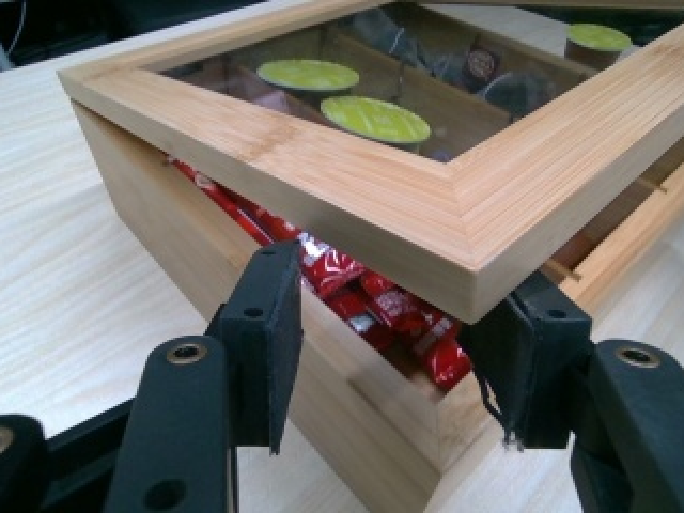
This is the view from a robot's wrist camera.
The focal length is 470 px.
**Tell me the distance from the viewpoint to point 105,287. Measure in meters. Answer in a sentence.**
Point 105,287 appears at a camera distance of 0.236 m.

**Depth to point 558,148, please. Measure in meters. Answer in a sentence.**
Relative to the camera, point 558,148 sits at a depth of 0.095 m.

**Which is the more faraway one, point 381,75 or point 447,184? Answer in a sentence.**
Out of point 381,75 and point 447,184, the one further from the camera is point 381,75.

**point 623,298 vs point 405,304, which is further away
Answer in a sentence.**
As for point 623,298 and point 405,304, the farther away is point 623,298.

**Is the separation between point 567,490 and the camera under 0.3 m?**
Yes

**Point 623,298 is how far from point 558,148 (meters)? Answer in a sentence.**
Between point 558,148 and point 623,298, the distance is 0.178 m.

